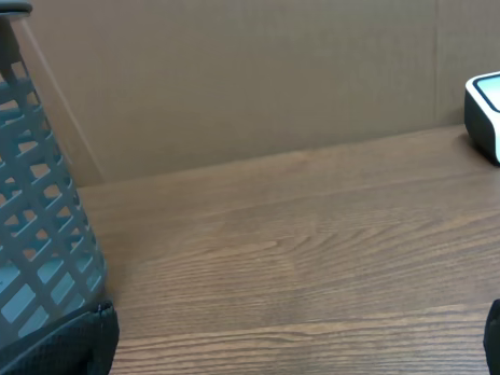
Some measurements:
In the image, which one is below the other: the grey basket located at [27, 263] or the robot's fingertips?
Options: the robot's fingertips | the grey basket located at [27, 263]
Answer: the robot's fingertips
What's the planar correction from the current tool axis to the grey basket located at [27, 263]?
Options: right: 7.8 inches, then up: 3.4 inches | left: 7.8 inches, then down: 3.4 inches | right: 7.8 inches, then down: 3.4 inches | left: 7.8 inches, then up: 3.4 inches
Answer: left: 7.8 inches, then down: 3.4 inches
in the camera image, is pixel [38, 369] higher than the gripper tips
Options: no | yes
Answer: no
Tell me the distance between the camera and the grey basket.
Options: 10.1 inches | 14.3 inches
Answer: 10.1 inches
